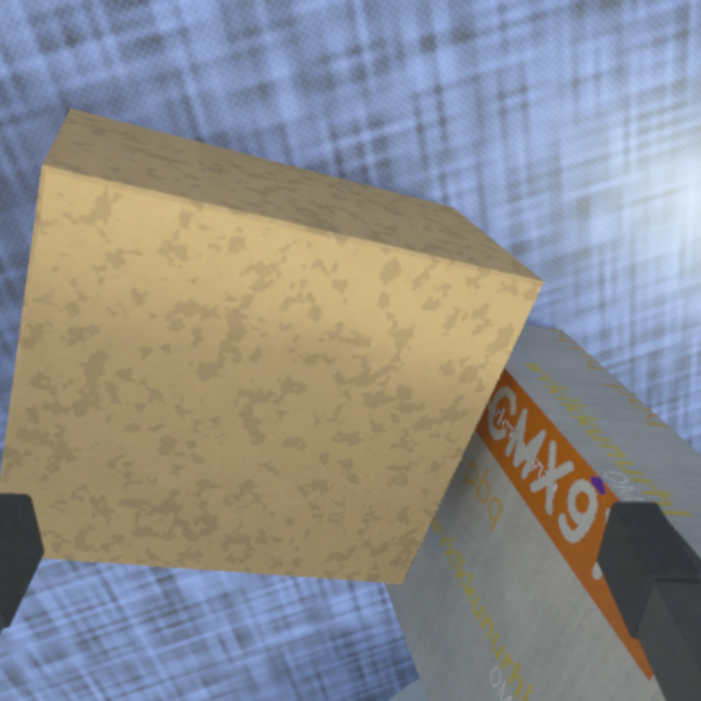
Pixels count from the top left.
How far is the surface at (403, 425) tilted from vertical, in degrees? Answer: 90°
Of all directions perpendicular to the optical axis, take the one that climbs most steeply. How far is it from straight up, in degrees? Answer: 58°
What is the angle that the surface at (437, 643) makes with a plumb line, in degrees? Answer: 0°
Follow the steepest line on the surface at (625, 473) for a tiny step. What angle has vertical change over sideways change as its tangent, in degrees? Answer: 90°
